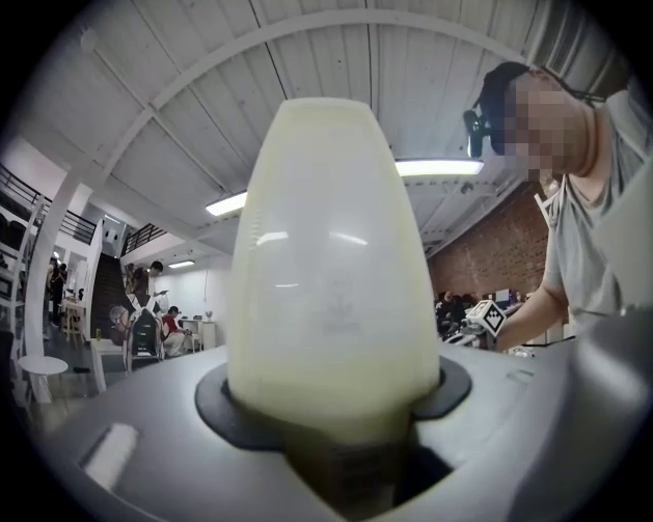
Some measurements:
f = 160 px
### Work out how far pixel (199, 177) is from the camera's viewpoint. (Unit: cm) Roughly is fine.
Maybe 158 centimetres.

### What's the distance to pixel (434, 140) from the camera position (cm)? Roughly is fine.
Roughly 132 centimetres from the viewpoint.

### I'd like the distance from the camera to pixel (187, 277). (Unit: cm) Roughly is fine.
379 centimetres.

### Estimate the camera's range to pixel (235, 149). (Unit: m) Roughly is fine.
Around 1.35 metres.

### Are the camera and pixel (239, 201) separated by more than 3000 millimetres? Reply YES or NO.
NO

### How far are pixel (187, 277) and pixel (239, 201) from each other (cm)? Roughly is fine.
Estimated: 401 centimetres.

